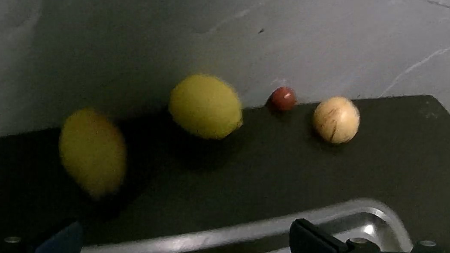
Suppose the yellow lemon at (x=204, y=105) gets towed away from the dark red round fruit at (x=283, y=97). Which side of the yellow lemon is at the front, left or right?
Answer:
Left.
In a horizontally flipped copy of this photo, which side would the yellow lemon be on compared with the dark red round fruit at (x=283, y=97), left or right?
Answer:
Right.
